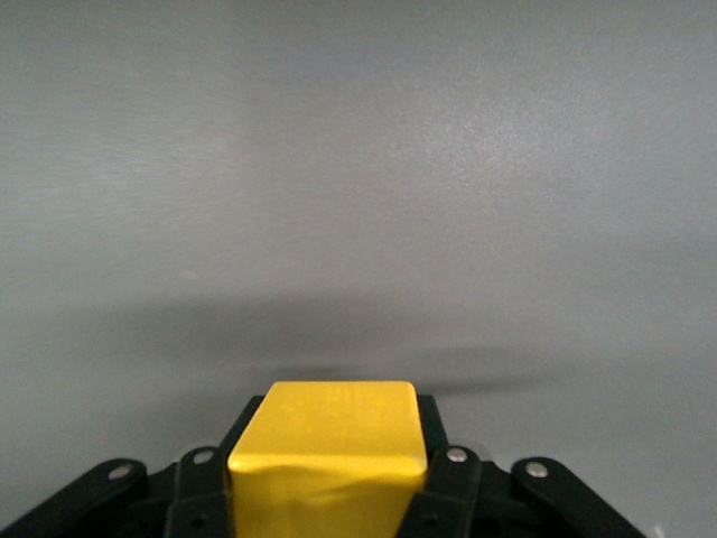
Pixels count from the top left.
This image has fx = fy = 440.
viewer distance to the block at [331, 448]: 0.106 meters
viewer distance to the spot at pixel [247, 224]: 0.215 meters
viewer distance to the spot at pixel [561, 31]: 0.202 meters
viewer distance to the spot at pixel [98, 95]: 0.208 meters
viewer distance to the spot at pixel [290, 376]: 0.225 meters
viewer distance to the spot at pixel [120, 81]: 0.207 meters
